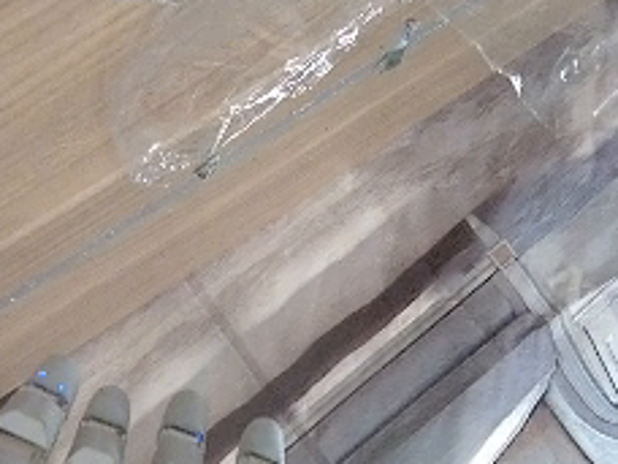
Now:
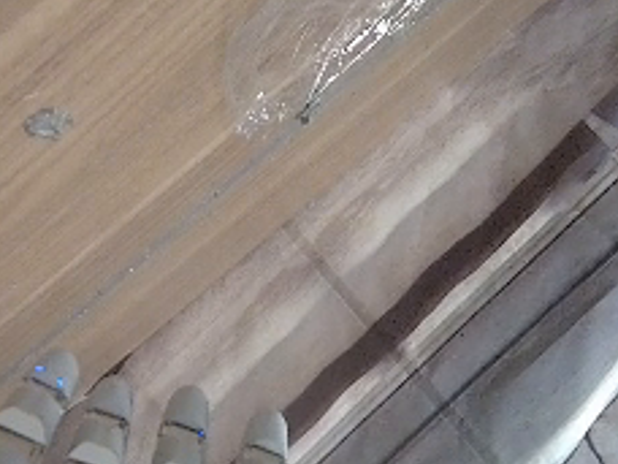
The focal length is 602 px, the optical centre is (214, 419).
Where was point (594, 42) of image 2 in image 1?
[478, 151]
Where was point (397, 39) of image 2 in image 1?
[298, 111]
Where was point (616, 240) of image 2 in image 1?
[489, 330]
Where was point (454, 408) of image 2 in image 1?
out of view
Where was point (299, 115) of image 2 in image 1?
[198, 169]
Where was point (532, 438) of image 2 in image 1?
out of view
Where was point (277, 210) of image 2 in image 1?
[179, 261]
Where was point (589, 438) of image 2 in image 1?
out of view
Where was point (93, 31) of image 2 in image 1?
out of view
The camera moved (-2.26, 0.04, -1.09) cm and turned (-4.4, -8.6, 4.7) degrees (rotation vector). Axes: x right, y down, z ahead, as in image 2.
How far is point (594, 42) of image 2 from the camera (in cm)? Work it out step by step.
In image 1: (478, 151)
Lens distortion: small, but non-square pixels can throw off triangulation
Estimated depth ≈ 65.6 cm
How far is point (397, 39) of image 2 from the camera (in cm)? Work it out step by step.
In image 1: (298, 111)
Lens distortion: small, but non-square pixels can throw off triangulation
Estimated depth ≈ 42.1 cm
